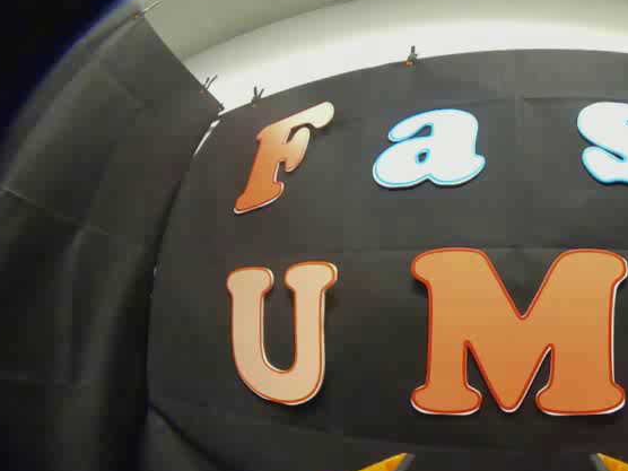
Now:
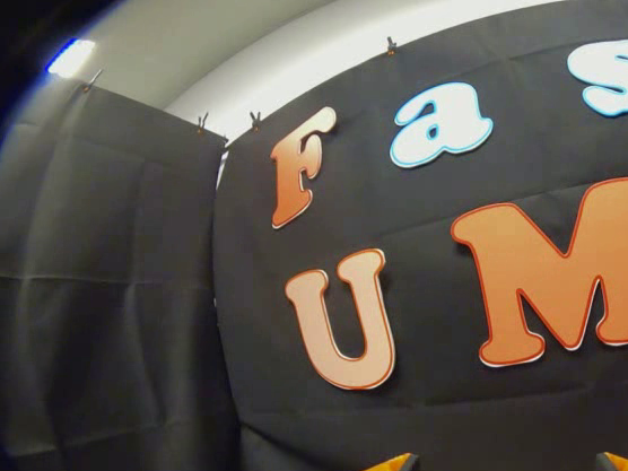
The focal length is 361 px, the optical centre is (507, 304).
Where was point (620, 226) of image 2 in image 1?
[584, 298]
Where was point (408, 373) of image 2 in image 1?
[332, 398]
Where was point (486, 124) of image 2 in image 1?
[477, 162]
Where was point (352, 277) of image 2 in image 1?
[299, 286]
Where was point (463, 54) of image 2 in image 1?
[478, 83]
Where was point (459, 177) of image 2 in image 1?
[435, 210]
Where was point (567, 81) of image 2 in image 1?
[572, 137]
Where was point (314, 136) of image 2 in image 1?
[305, 128]
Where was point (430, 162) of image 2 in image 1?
[411, 187]
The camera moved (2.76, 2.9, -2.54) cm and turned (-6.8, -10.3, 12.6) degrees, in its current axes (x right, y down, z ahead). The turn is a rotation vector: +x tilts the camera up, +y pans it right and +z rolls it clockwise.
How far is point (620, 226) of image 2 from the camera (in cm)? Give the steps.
Same point in image 1: (584, 298)
Lens distortion: too large to triangulate
Estimated depth: about 61.1 cm
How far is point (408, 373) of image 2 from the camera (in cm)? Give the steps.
Same point in image 1: (332, 398)
Lens distortion: too large to triangulate
Estimated depth: about 74.2 cm
